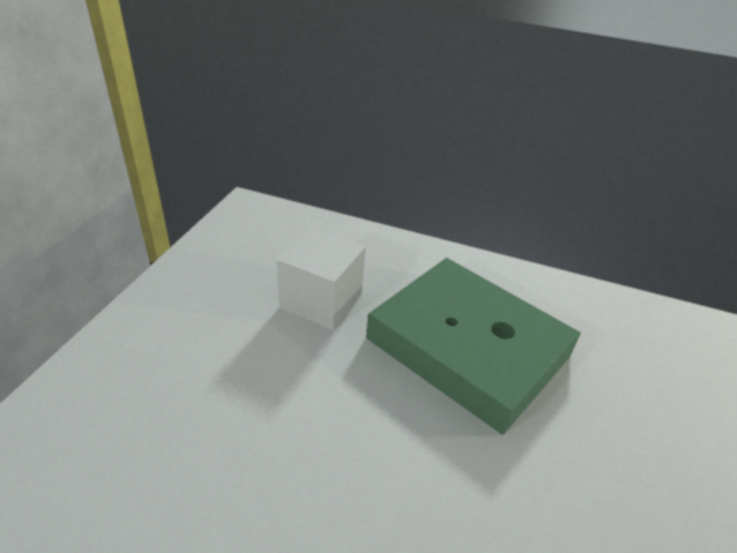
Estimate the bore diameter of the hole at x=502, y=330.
0.8 inches.
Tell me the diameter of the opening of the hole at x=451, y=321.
0.4 inches.
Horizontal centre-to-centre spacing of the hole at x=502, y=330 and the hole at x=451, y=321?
1.8 inches.
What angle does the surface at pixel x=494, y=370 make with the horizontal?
0°.
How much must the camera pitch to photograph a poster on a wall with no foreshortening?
40°.
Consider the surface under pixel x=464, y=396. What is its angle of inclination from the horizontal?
90°.
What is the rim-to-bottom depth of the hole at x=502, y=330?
0.4 inches.
